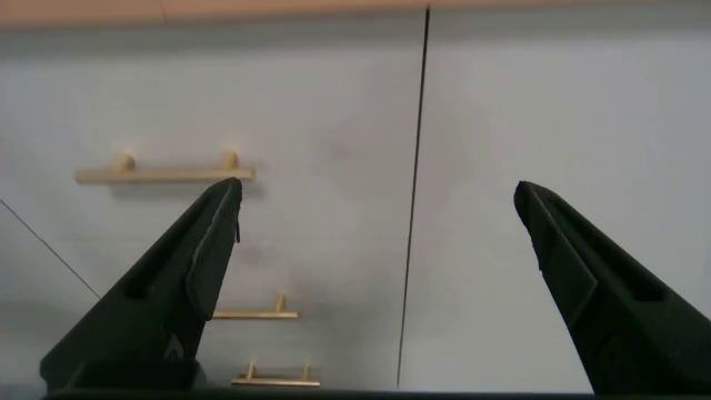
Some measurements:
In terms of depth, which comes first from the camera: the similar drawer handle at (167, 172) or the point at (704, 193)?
The similar drawer handle at (167, 172)
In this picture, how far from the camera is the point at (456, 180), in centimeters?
34.8 centimeters
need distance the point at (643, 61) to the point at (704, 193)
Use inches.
7.9 inches
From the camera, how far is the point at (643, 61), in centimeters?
26.1 centimeters
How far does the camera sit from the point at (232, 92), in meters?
0.275 meters
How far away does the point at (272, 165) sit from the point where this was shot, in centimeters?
32.7 centimeters
